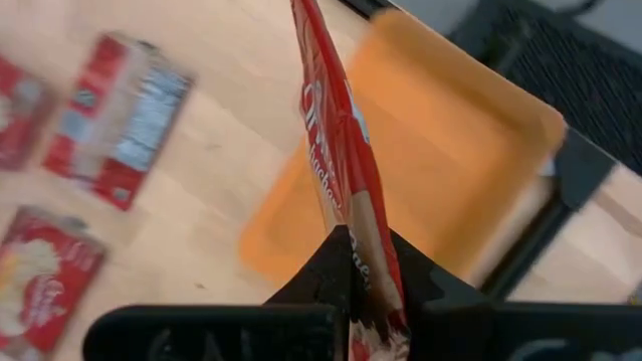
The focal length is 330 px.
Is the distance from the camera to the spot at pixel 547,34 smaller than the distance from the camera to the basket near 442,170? No
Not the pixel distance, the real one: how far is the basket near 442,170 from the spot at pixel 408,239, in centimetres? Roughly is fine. 8
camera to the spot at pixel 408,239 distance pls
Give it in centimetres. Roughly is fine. 34
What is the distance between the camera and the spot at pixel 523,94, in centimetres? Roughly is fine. 26
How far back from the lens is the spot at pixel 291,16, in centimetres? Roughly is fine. 33
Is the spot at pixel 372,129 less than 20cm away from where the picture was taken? No
